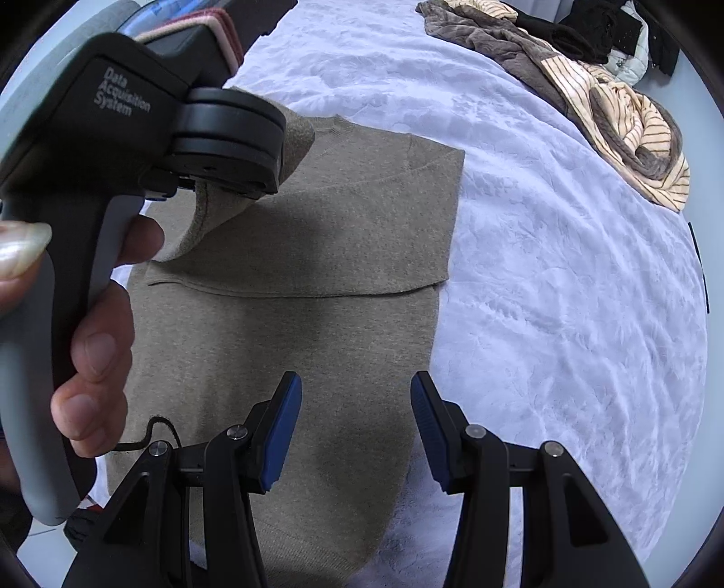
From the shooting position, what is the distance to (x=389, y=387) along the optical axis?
9.31 inches

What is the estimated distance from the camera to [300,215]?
0.289 m

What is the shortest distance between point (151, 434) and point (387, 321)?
304 mm

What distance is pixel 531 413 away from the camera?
224mm

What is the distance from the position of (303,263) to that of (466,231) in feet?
0.564

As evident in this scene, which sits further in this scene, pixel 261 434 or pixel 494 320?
pixel 494 320

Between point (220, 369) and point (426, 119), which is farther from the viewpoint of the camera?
point (426, 119)

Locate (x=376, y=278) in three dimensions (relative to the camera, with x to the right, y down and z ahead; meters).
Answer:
(0.020, -0.028, 0.259)

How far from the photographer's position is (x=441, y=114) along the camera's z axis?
0.950 ft

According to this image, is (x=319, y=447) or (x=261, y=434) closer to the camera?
(x=261, y=434)

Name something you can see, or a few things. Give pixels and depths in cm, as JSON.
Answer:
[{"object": "taupe knit sweater", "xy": [317, 253], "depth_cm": 27.8}, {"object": "lavender bedspread", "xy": [566, 294], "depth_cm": 24.4}]

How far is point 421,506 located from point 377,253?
252 millimetres

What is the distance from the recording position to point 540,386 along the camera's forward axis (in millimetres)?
230

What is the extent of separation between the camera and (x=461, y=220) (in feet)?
0.888

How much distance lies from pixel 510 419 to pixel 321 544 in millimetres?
225

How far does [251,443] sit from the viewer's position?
7.5 centimetres

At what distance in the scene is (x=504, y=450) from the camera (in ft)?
0.217

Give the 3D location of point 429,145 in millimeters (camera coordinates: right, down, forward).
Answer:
(89, -194, 282)
